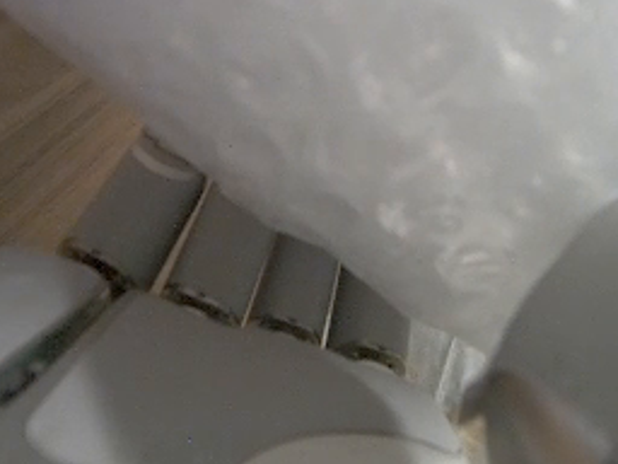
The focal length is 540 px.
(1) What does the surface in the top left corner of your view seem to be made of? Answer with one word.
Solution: Wood
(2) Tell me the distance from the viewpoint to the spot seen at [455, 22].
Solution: about 6.3 cm
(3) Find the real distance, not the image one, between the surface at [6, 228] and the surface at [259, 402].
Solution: about 22.7 cm
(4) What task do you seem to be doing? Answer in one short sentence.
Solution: I seem to be handling or packing a pale, crinkled wrapping next to a row of grey cylinders.
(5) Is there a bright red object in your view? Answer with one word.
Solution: No
